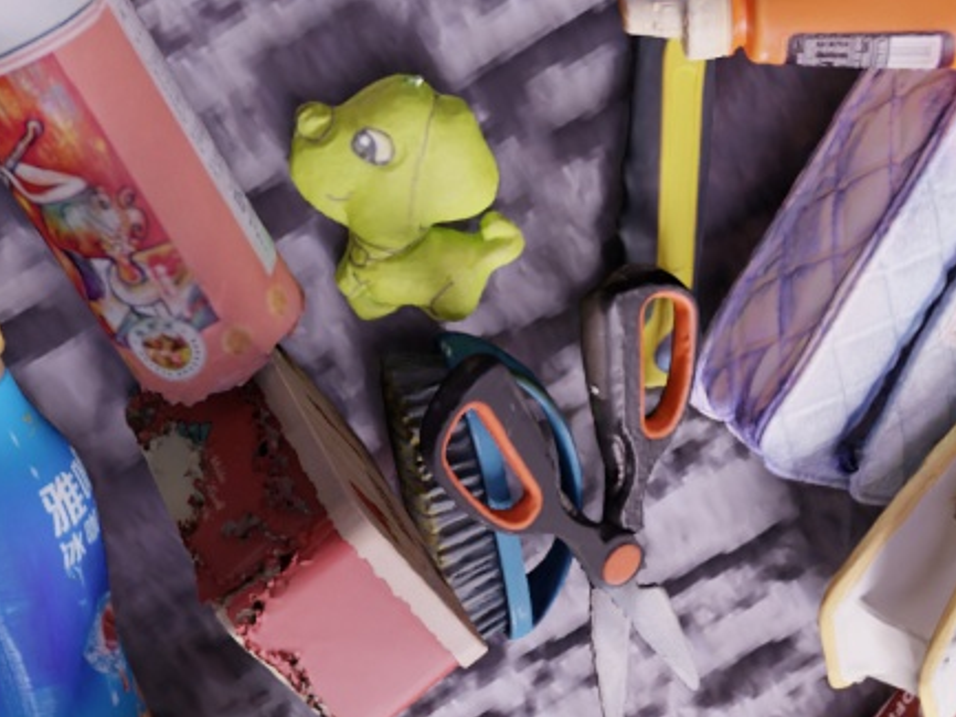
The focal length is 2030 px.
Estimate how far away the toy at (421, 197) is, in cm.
74.9
